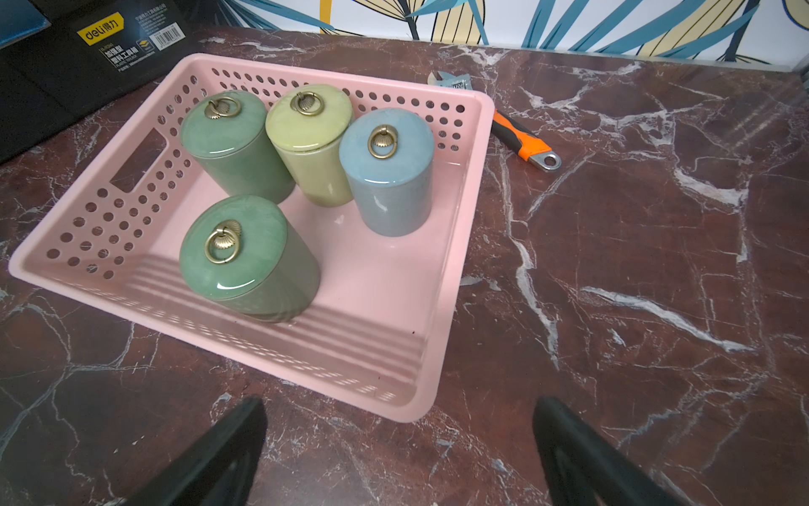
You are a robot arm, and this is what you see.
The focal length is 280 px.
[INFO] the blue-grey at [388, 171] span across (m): 0.071
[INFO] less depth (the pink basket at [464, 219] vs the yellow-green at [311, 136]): pink basket
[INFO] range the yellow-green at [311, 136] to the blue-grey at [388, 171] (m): 0.077
